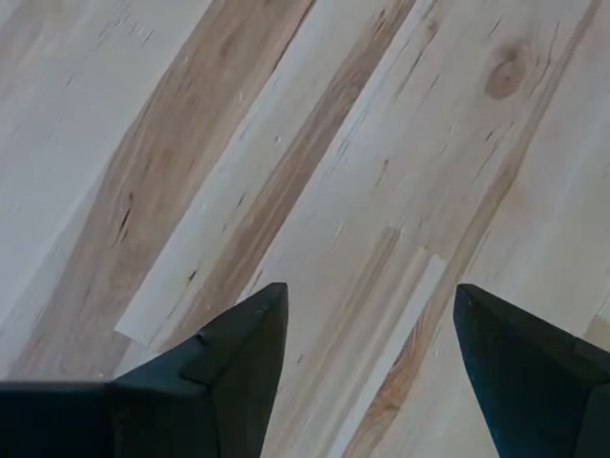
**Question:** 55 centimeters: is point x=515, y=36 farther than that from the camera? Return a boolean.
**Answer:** False

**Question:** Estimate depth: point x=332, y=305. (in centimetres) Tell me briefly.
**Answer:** It's roughly 21.3 centimeters from the lens.

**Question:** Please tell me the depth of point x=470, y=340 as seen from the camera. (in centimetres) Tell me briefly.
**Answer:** 9.3 centimeters.

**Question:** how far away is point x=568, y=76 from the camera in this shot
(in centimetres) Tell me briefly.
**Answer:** Estimated at 22.6 centimeters.

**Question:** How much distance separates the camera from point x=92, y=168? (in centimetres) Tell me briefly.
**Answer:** Approximately 20.5 centimeters.

